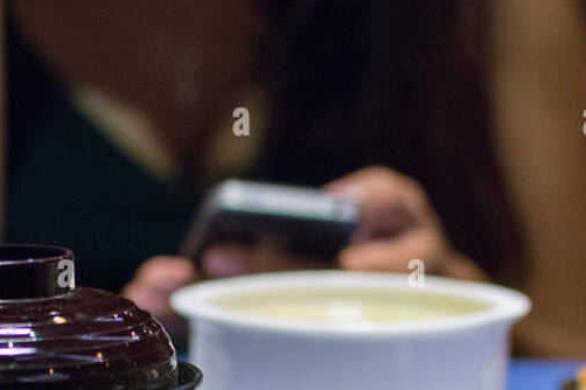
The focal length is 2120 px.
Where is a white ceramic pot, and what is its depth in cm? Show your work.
Position in the image: (348, 368)
Edge pixels: (199, 366), (506, 366)
Size in the image = 506 - 199 = 307 px
True size: about 9.9 cm
Depth = focal length * true size / size in the image = 2120 * 9.9 / 307 = 68.4 cm
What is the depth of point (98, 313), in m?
0.483
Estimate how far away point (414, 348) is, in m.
0.671
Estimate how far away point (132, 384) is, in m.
0.480
